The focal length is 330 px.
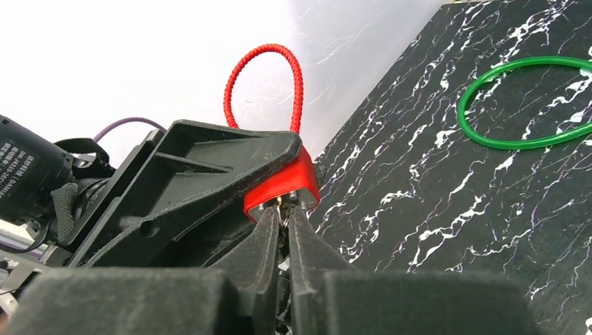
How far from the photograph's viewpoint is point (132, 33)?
585mm

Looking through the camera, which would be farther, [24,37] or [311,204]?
[24,37]

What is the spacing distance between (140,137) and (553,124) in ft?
2.326

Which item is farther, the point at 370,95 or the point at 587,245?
the point at 370,95

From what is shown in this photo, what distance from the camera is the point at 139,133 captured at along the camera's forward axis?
0.649 meters

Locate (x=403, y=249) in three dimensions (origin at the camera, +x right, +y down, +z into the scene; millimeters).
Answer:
(172, 133, 532)

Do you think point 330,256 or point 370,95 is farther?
point 370,95

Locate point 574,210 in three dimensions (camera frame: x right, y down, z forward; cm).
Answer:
(34.9, 5.4, 41.6)

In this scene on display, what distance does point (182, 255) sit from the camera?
188 millimetres

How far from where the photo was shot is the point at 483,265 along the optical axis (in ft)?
1.462

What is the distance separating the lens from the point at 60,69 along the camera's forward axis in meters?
0.557

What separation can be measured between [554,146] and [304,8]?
1.714 ft

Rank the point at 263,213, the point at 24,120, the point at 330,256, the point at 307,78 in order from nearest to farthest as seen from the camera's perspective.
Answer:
the point at 330,256 → the point at 263,213 → the point at 24,120 → the point at 307,78

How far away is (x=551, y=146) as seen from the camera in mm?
478

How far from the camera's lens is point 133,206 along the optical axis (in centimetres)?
16.3

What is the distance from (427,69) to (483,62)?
0.115 m

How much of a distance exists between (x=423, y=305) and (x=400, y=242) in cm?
54.3

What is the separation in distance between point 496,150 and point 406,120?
0.647ft

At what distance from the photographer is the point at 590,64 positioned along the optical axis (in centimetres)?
50.0

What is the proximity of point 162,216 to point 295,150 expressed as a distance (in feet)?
0.220

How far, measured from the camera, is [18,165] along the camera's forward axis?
0.189m

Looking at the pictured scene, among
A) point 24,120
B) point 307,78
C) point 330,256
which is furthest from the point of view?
point 307,78

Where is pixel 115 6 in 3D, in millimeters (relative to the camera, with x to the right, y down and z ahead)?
(-310, -277, 560)
